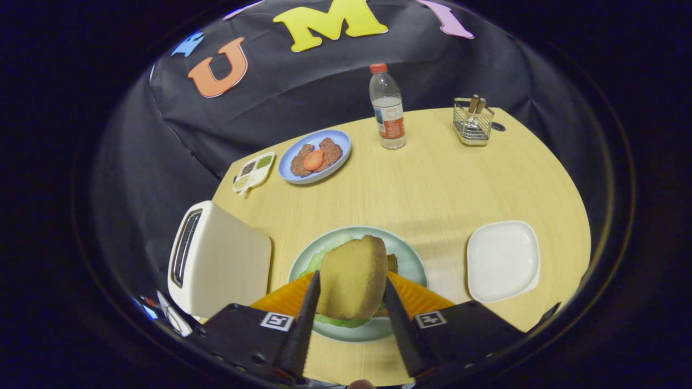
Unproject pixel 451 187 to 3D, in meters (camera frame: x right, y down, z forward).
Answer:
(0.189, -0.022, 0.289)

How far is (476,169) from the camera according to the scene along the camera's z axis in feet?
0.969

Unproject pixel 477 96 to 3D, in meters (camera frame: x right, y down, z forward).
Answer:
(0.218, -0.200, 0.183)

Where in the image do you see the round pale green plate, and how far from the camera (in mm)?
(413, 259), 214 mm

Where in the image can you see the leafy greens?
[341, 321]

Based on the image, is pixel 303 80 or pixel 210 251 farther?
pixel 303 80

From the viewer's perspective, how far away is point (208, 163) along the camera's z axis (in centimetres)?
71.6

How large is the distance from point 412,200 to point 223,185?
2.232ft

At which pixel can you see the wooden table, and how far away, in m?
[432, 183], 0.307 m

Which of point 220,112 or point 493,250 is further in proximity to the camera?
point 220,112

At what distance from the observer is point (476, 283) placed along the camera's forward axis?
16.6cm

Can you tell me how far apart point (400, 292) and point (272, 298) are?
8.8 cm

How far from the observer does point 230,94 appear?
45.2cm

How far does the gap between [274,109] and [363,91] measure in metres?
0.358

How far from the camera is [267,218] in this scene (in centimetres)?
37.3

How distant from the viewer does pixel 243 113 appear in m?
0.549

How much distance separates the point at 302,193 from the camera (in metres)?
0.392

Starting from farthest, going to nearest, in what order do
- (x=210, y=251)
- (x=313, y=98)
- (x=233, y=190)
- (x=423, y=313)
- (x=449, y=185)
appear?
1. (x=313, y=98)
2. (x=233, y=190)
3. (x=449, y=185)
4. (x=210, y=251)
5. (x=423, y=313)

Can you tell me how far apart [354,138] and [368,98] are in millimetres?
254

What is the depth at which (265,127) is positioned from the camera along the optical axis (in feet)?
2.061
